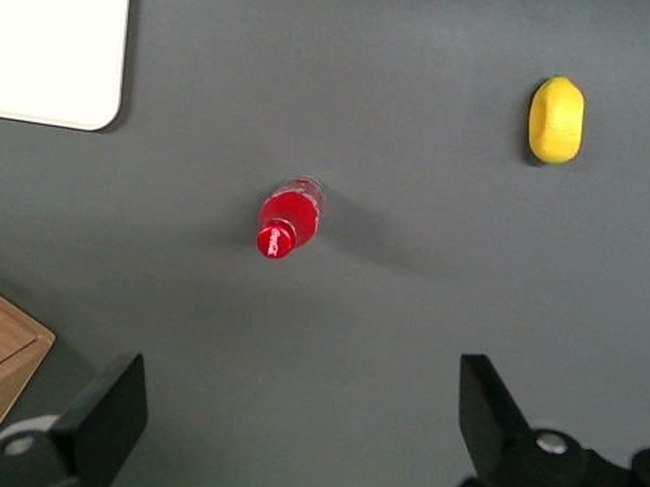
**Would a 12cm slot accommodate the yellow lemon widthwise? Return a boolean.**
True

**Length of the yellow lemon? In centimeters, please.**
About 8.7cm.

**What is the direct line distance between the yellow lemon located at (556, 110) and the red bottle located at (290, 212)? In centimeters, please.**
About 27.5cm.

